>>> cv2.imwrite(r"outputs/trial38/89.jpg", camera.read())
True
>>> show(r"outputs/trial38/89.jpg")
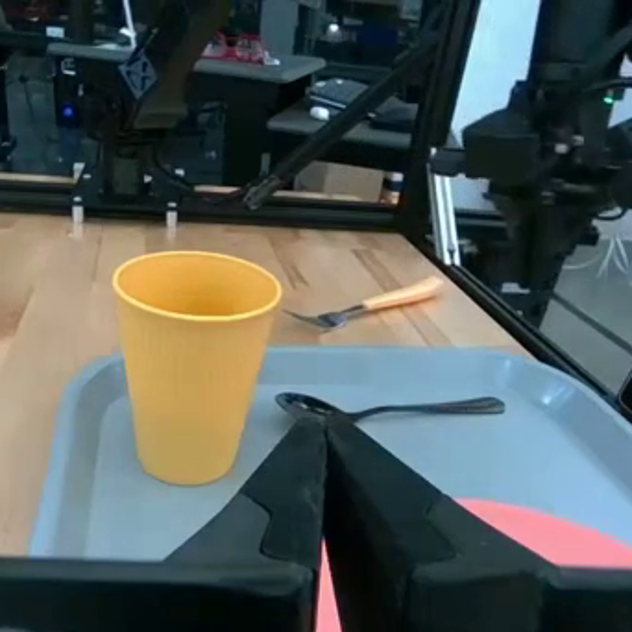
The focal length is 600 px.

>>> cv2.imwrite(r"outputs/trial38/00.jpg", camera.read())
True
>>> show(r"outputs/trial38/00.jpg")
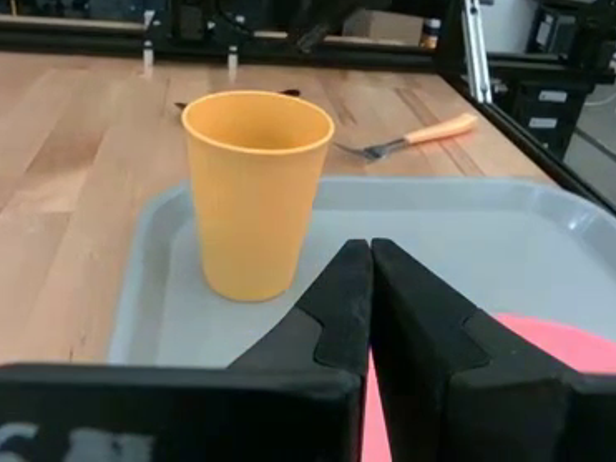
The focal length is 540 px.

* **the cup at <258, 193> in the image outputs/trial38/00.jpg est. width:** 7.0 cm.
